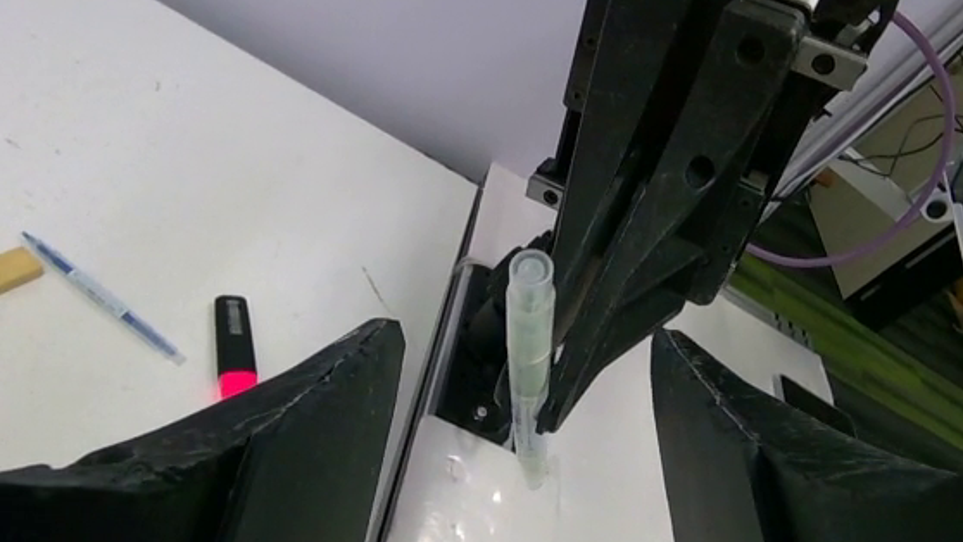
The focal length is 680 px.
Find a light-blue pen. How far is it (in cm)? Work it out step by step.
Position in the image: (49, 256)
Endpoints: (23, 235), (184, 362)
Span in pixels = sqrt((184 - 23)**2 + (362 - 235)**2) = 205 px
True span ~ 14.6 cm
Depth = focal length * true span / span in pixels = 680 * 14.6 / 205 = 48.4 cm
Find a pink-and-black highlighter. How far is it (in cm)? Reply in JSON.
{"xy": [235, 359], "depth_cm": 50.2}
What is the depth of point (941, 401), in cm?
344.6
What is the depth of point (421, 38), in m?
0.77
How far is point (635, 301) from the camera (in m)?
0.22
